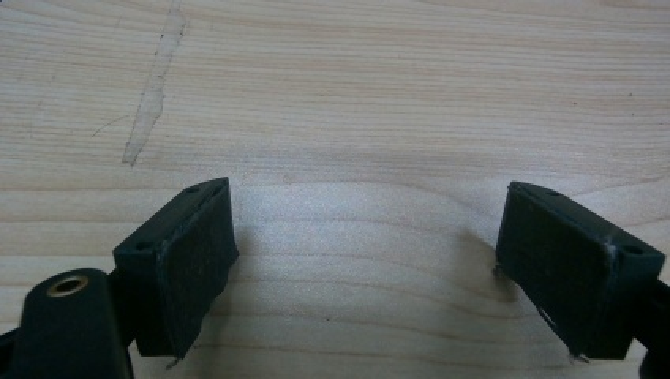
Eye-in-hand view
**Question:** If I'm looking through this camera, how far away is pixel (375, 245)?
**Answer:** The camera is 10.7 centimetres from pixel (375, 245).

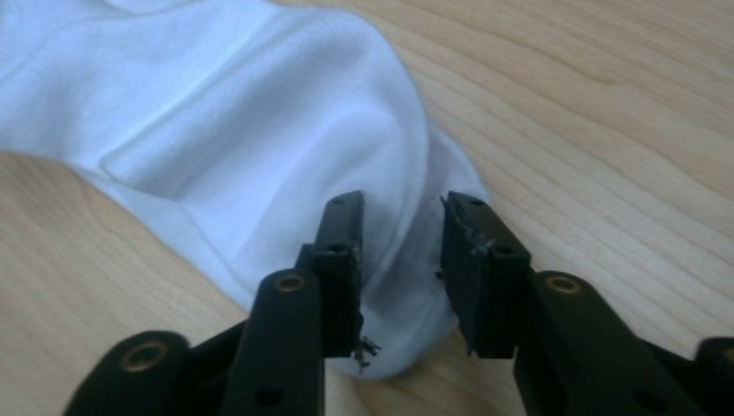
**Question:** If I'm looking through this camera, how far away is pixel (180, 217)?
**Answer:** The camera is 11.2 centimetres from pixel (180, 217).

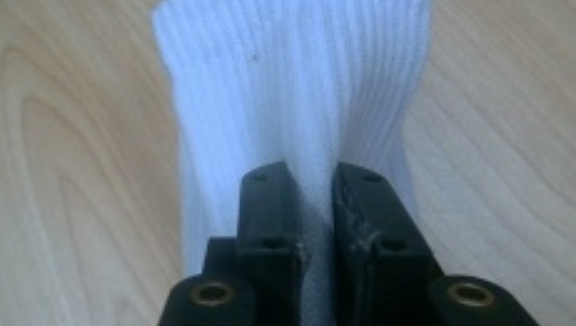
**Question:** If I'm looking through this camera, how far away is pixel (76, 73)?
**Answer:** The camera is 20.0 centimetres from pixel (76, 73).

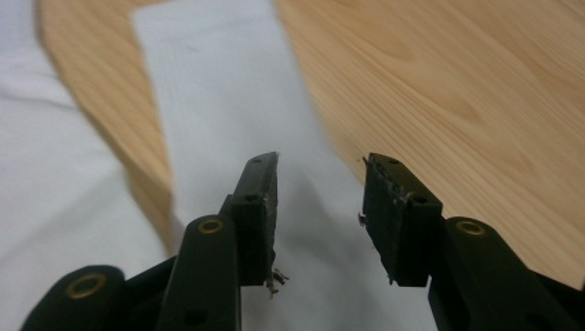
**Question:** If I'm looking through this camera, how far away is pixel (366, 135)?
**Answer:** The camera is 14.9 centimetres from pixel (366, 135).

